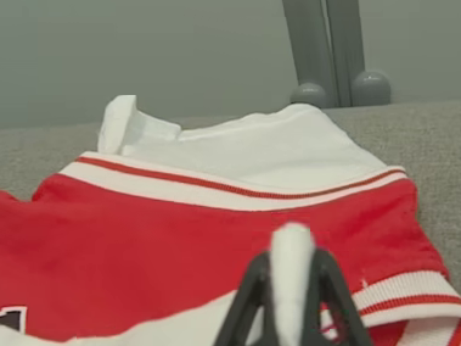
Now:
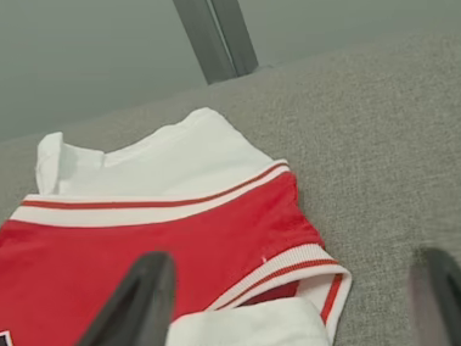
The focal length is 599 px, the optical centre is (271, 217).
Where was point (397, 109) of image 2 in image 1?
out of view
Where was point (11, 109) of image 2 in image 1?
[64, 68]
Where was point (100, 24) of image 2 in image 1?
out of view
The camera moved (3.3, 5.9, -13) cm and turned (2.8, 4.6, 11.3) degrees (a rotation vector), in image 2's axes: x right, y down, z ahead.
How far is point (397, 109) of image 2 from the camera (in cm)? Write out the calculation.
Match in image 1: out of view, so can't triangulate
Estimated depth ≈ 32.2 cm
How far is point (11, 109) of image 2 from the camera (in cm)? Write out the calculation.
Match in image 1: (64, 68)
Lens distortion: small
Corrected for the turn = (64, 68) rotated by (-2.8, -4.6, -11.3) degrees = (-12, 143)
Disparity in y = 143 - 109 = 34 px
Pixels from centre = 143 - 217 = -74 px
Depth = (focal length × move down - pixels from centre × move ahead) / disparity = (599 × 5.9 - (-74) × (-13)) / 34 = (3534.1 - 962) / 34 = 2572.1 / 34 = 75.6 cm
